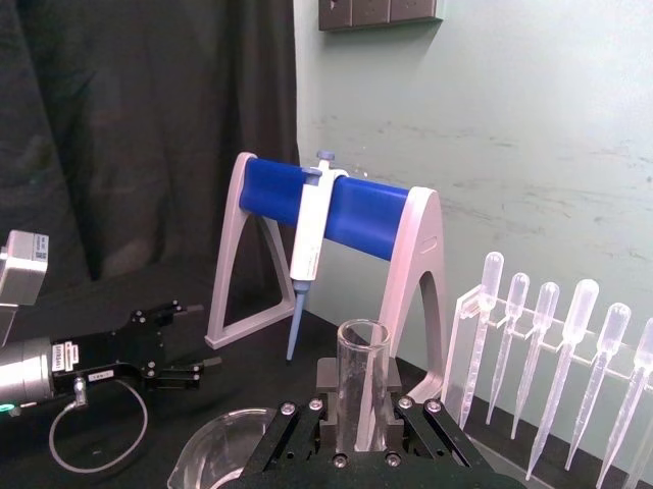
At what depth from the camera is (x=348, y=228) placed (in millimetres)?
415

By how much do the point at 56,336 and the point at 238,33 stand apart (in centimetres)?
63.4

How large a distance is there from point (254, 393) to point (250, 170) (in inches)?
11.27

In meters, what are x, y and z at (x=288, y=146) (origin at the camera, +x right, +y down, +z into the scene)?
(-0.086, -0.225, 0.912)

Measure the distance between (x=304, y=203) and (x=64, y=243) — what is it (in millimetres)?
534

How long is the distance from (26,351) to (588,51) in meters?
0.762

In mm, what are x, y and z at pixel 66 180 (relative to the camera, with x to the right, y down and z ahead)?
(-443, -110, 681)

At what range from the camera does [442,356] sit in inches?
18.47

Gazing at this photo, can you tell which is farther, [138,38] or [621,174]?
[138,38]

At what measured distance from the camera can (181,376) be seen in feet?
1.305

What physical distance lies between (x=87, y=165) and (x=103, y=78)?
151 millimetres

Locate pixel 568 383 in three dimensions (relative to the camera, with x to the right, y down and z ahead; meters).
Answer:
(0.438, 0.250, 0.719)

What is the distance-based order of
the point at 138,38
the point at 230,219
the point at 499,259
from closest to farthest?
the point at 499,259 → the point at 230,219 → the point at 138,38

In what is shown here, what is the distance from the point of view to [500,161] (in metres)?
0.681

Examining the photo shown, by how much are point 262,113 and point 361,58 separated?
235 mm

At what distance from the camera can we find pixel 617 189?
1.912 ft

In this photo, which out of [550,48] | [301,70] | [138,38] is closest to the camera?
[550,48]

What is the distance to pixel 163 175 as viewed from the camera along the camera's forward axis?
0.795 metres

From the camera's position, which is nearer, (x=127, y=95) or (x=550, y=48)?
(x=550, y=48)

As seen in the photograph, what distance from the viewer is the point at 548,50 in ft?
1.941

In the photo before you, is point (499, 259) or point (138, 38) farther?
point (138, 38)

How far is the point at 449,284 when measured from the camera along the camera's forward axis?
2.693 feet

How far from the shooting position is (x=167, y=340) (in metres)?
0.595
